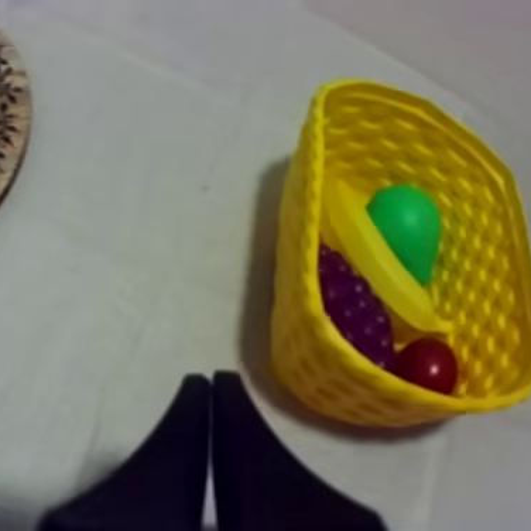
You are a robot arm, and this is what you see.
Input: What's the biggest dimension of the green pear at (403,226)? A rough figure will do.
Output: 0.07 metres
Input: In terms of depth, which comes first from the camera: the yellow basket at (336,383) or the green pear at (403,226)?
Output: the yellow basket
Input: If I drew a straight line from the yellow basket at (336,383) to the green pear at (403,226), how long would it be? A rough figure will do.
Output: 0.14 metres
